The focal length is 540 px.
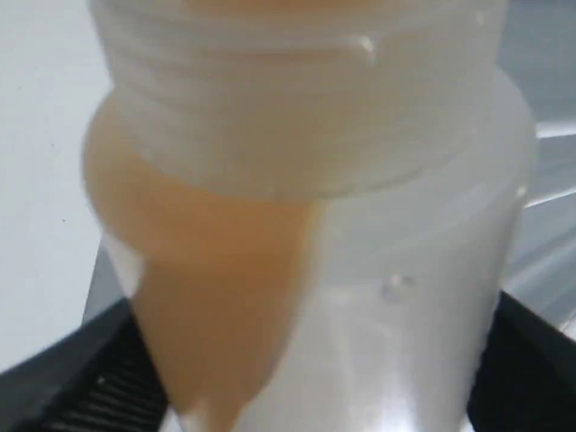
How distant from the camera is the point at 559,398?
74mm

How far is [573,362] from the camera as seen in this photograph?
80 millimetres

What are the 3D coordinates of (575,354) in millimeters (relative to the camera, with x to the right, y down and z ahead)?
(45, 22, 83)

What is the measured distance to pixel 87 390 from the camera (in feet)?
0.256

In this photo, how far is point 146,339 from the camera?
3.98 inches

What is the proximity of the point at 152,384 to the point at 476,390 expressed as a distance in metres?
0.063

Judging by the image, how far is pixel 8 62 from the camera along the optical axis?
0.883 ft

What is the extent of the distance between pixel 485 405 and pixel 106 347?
70 mm

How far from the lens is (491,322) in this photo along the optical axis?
0.100 metres

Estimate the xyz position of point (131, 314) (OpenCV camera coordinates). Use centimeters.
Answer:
(-2.8, 1.8, 9.8)

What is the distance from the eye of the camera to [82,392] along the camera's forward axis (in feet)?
0.250

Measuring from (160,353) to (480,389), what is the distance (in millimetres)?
62

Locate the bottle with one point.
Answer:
(313, 210)

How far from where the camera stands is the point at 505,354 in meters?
0.094
